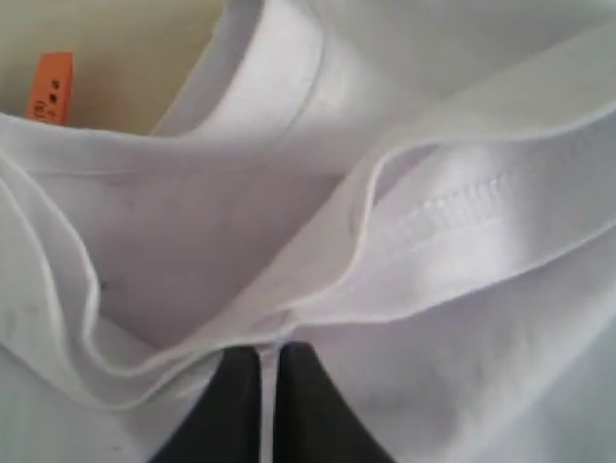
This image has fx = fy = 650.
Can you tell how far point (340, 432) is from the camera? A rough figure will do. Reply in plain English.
Point (340, 432) sits 0.09m from the camera.
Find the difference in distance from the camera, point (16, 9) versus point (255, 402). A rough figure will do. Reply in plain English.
Behind point (255, 402), at a greater camera distance, sits point (16, 9), by 0.13m.
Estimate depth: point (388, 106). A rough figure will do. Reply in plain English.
Relative to the camera, point (388, 106) sits at a depth of 0.17m.
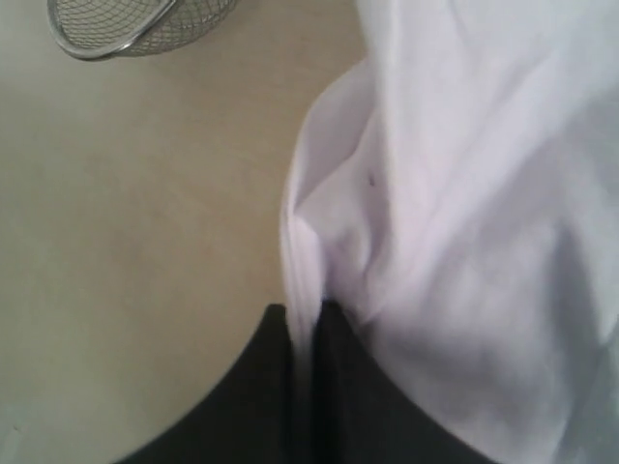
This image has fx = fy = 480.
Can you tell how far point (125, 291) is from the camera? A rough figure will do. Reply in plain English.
Point (125, 291) sits 0.32m from the camera.
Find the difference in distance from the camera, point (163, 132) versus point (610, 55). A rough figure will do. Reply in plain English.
Behind point (610, 55), at a greater camera distance, sits point (163, 132), by 0.15m.
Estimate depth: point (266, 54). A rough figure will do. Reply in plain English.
Relative to the camera, point (266, 54) sits at a depth of 0.28m.
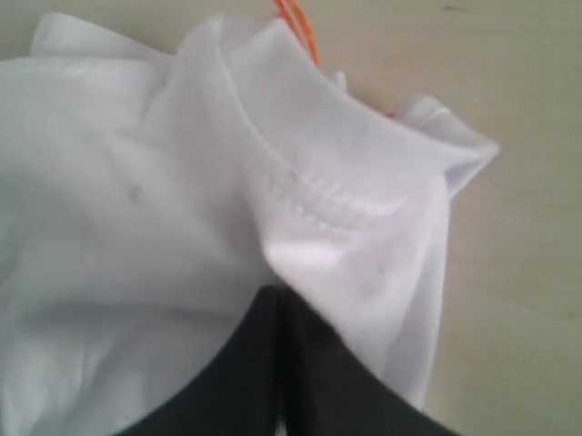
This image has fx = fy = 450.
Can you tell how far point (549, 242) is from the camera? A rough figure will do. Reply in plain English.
Point (549, 242) sits 0.11m from the camera.
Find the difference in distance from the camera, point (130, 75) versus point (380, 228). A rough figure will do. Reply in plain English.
Behind point (380, 228), at a greater camera distance, sits point (130, 75), by 0.05m.
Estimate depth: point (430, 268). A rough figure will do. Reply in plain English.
Relative to the camera, point (430, 268) sits at a depth of 0.13m.
